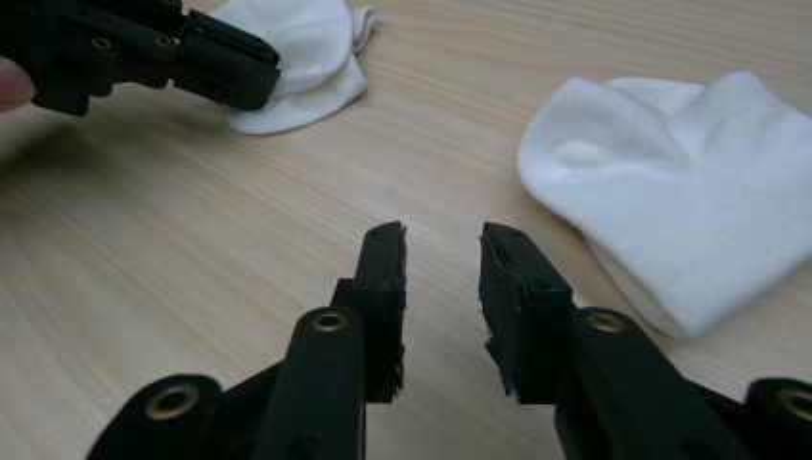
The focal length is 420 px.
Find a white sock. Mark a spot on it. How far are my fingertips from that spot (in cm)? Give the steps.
Where the fingertips would meet: at (438, 254), depth ≈ 11.2 cm
White sock: at (667, 163), depth ≈ 13.3 cm
Ahead = object depth - fingertip depth = 13.3 - 11.2 = 2.1 cm
Right of the fingertips ≈ 7.5 cm
Down from the fingertips ≈ -2.8 cm
Total distance = √(ahead² + right² + down²) = √(2.1² + 7.5² + (-2.8)²) = 8.3 cm
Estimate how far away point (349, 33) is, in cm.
19.5
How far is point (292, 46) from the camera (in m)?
0.196
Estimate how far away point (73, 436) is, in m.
0.133
